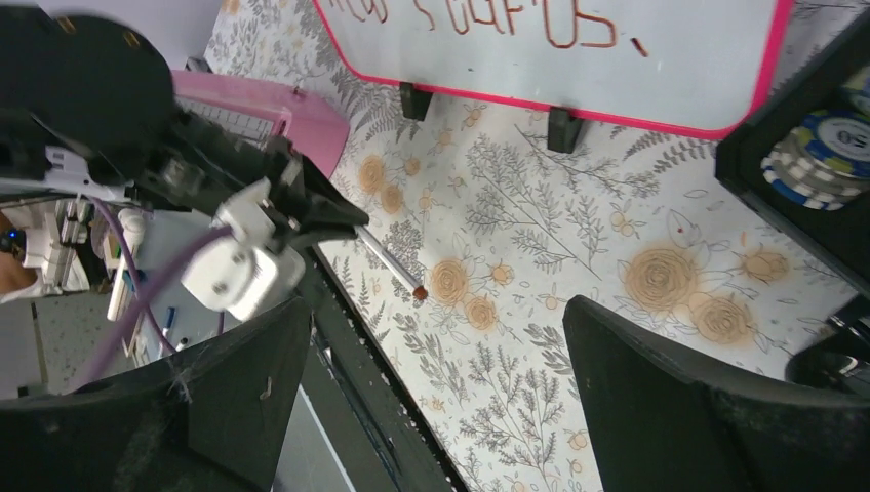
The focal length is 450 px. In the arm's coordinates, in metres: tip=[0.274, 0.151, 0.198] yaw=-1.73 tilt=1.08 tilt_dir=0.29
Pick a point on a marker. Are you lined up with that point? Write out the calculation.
Marker: at (379, 251)
Where the gripper would land if it went straight down: (620, 287)
Error right in the image ≈ -0.190 m
Error up in the image ≈ 0.029 m
Image right, in the arm's axes = (cos(yaw), sin(yaw)) = (cos(-1.73), sin(-1.73)) = (-0.159, -0.987)
Image up, in the arm's axes = (-sin(yaw), cos(yaw)) = (0.987, -0.159)
Move = error right × image right + error up × image up = -0.190 × (-0.159, -0.987) + 0.029 × (0.987, -0.159) = (0.059, 0.183) m
Goal = tip + move = (0.274, 0.151) + (0.059, 0.183) = (0.333, 0.334) m
Length of the move = √(0.059² + 0.183²) = 0.192 m
Lined up (within 0.02 m)? 0.192 ≥ 0.02, so no
